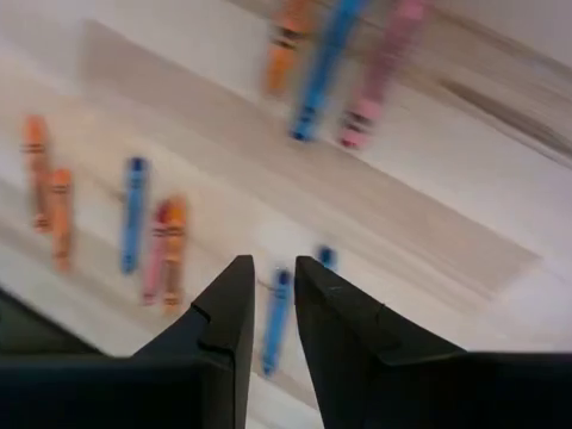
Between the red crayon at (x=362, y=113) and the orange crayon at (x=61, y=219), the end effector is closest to the red crayon.
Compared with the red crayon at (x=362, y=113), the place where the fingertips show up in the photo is lower.
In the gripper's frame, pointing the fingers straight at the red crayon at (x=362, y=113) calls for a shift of 33 mm right and 39 mm up.
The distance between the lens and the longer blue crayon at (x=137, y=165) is 205 mm.
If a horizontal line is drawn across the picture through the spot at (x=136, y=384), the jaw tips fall above it.
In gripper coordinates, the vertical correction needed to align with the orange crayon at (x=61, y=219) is 40 mm down.
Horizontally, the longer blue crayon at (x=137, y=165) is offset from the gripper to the left.
